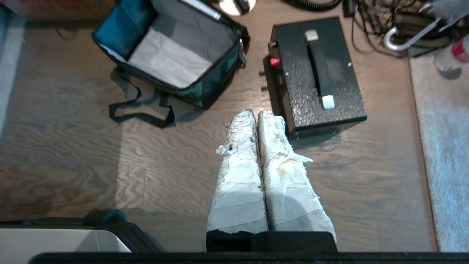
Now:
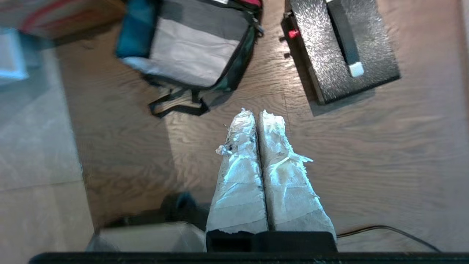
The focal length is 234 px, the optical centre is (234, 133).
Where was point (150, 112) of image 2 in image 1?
[108, 114]
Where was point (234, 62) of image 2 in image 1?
[213, 71]
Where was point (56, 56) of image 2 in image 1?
[24, 37]
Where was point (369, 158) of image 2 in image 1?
[330, 206]
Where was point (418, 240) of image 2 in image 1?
out of view
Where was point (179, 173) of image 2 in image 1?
[119, 189]
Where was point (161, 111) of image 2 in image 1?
[121, 114]
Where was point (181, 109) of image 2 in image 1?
[145, 117]
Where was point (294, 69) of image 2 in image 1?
[268, 102]
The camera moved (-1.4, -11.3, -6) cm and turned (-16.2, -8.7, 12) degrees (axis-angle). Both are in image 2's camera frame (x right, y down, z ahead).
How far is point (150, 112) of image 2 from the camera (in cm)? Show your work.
Match in image 1: (108, 114)
Lens distortion: small
With the camera's turn undone = (108, 114) rotated by (16.2, 8.7, -12) degrees = (138, 71)
Disparity in y = 71 - 112 = -41 px
Pixels from centre = 71 - 133 = -62 px
Depth = (focal length * move down - pixels from centre * move ahead) / disparity = (234 * (-11.3) - (-62) * (-6)) / (-41) = (-2644.2 - 372) / (-41) = -3016.2 / (-41) = 73.6 cm
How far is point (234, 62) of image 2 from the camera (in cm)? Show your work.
Match in image 1: (213, 71)
Lens distortion: small
With the camera's turn undone = (213, 71) rotated by (16.2, 8.7, -12) degrees = (227, -4)
Disparity in y = -4 - 62 = -66 px
Pixels from centre = -4 - 133 = -137 px
Depth = (focal length * move down - pixels from centre * move ahead) / disparity = (234 * (-11.3) - (-137) * (-6)) / (-66) = (-2644.2 - 822) / (-66) = -3466.2 / (-66) = 52.5 cm
